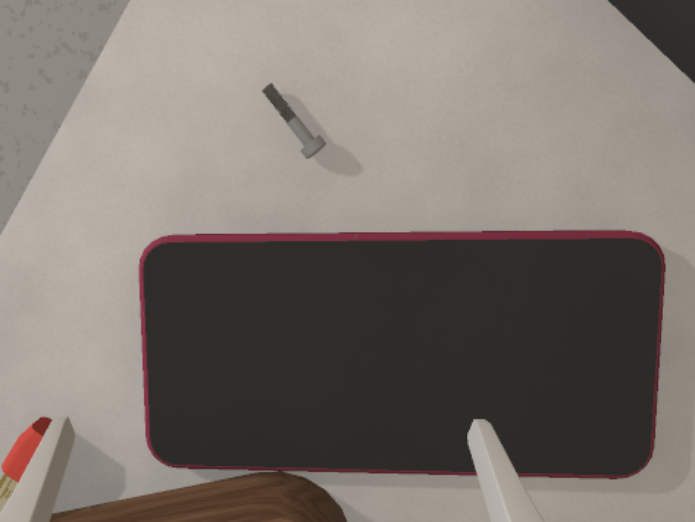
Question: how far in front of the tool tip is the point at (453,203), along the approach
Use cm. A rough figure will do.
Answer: 7

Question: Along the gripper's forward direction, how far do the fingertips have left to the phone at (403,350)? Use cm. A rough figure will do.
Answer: 4

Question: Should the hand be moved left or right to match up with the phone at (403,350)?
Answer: right

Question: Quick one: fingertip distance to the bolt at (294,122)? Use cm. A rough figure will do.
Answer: 9

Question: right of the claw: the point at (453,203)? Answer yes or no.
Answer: Yes

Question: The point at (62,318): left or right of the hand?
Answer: left

